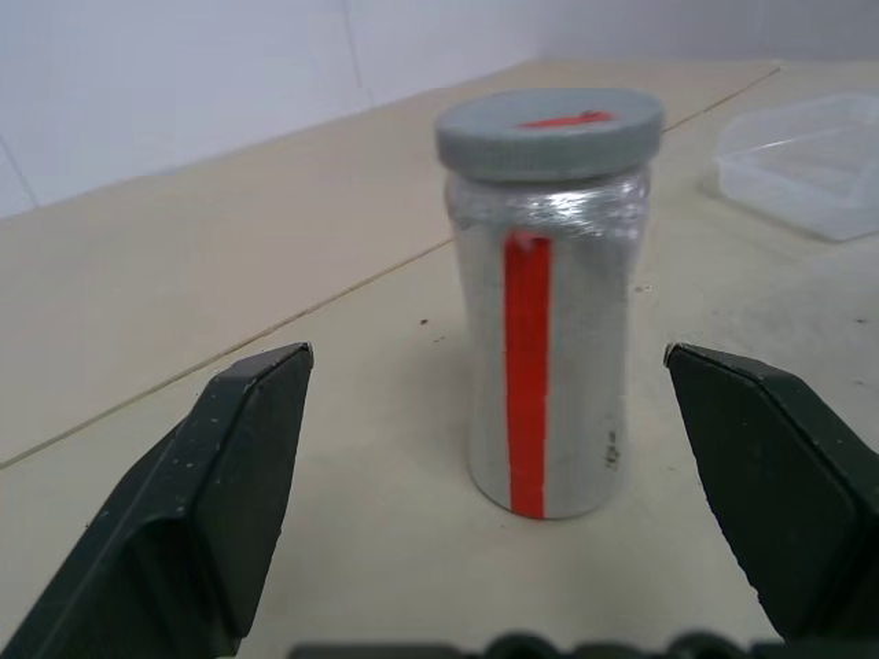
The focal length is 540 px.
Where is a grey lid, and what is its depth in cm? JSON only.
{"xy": [526, 133], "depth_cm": 10.1}
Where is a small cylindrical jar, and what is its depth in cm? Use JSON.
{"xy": [547, 191], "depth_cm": 10.4}
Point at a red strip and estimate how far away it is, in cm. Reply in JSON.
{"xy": [526, 253], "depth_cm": 10.9}
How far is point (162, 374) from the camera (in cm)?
22.6
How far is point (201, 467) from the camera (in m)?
0.061
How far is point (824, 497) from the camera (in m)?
0.062
